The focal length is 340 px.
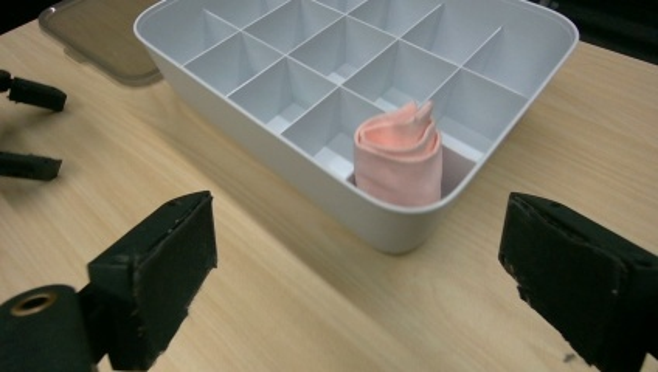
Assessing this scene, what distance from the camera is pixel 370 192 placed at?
221 mm

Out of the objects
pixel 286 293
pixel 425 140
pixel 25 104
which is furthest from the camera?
pixel 25 104

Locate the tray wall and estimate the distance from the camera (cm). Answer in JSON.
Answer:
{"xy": [311, 182], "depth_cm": 23.0}

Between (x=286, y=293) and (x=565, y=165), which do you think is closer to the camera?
(x=286, y=293)

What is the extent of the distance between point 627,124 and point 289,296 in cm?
33.8

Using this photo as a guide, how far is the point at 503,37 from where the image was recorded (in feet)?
1.011

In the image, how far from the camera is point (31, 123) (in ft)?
1.116

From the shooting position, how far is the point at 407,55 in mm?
302

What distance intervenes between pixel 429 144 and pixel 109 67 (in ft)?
1.220

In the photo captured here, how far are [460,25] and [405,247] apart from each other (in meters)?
0.236

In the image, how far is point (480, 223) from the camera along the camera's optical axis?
0.258 metres

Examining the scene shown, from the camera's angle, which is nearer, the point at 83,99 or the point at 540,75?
the point at 540,75

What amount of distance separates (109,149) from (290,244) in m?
0.203

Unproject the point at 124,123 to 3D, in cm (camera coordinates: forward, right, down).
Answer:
(33.4, -20.3, -6.2)

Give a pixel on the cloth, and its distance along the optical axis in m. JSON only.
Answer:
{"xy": [399, 160], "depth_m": 0.195}

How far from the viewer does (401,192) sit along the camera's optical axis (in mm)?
208

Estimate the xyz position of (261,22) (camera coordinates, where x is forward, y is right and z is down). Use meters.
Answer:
(0.327, -0.065, -0.159)

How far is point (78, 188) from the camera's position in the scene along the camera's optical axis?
0.292 meters

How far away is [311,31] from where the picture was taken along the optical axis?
36.4 centimetres
